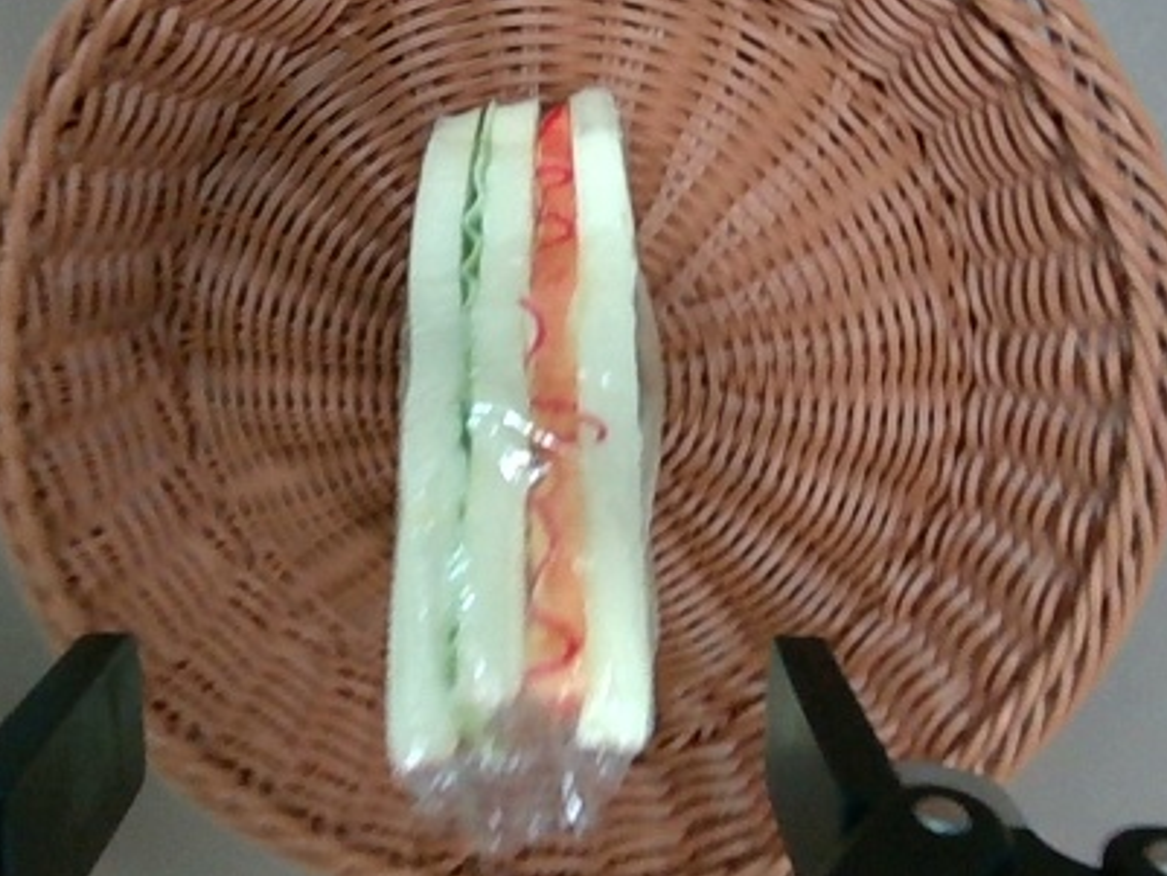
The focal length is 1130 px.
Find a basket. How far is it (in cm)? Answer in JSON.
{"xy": [190, 167], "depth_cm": 30.2}
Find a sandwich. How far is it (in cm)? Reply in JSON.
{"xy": [525, 455], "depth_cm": 22.8}
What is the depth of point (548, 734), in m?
0.207
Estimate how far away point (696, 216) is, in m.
0.297
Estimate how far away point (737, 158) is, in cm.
29.3
